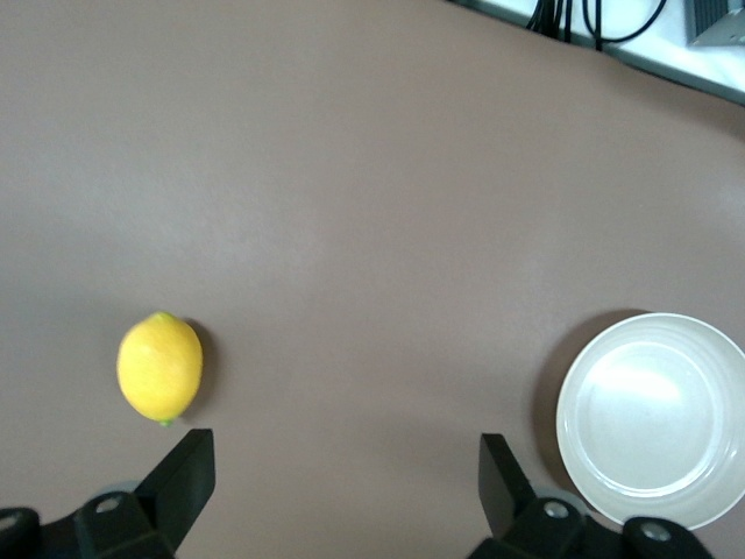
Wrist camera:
Q1. how far ahead of the gripper tips is the lemon along its axis
[millimetres]
A1. 192

Q2. Need to know: does aligning with the lemon require a leftward move of the jaws?
A2. Yes

Q3. The plate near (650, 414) — left of the gripper or not?
A3. No

Q4. How far into the scene is the plate, counting from the camera, in millimetres?
A4. 422

